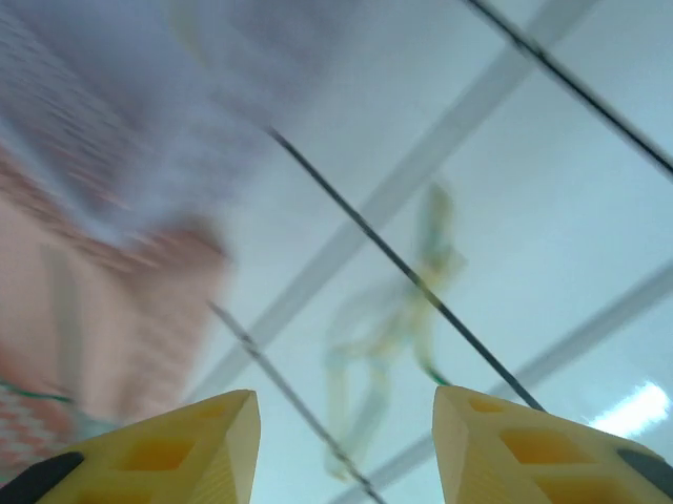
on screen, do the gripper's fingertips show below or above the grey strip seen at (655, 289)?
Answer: Below.
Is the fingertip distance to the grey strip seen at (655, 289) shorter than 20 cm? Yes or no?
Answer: Yes.
